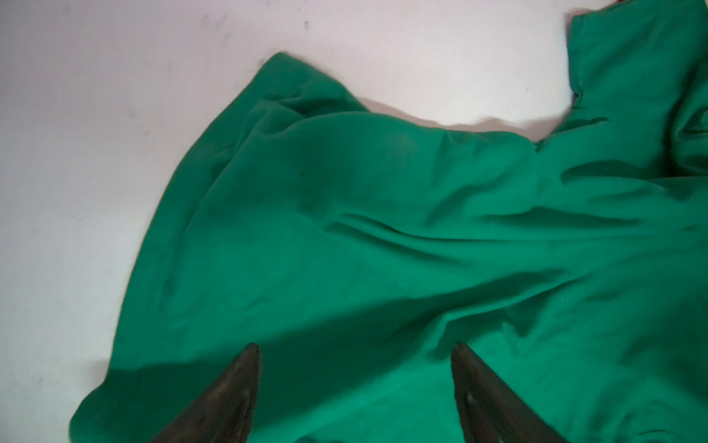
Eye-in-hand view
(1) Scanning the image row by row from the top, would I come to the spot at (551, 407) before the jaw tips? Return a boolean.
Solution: false
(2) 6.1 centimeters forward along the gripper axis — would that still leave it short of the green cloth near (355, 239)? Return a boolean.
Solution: true
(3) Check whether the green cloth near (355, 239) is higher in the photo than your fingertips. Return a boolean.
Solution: true
